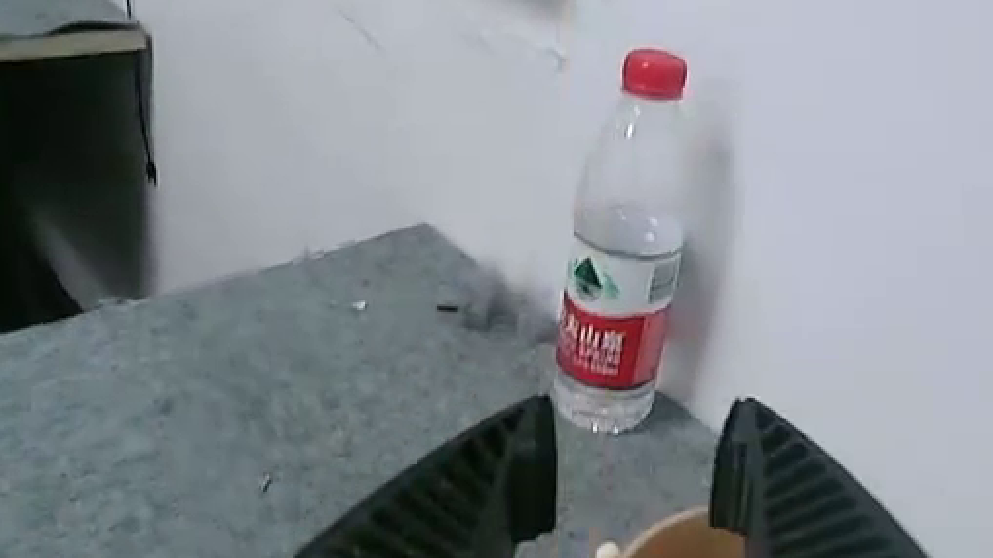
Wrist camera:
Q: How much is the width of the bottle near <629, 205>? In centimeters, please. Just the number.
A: 5.8
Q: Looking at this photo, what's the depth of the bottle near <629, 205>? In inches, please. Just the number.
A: 18.1
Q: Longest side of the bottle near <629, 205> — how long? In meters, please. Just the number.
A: 0.220
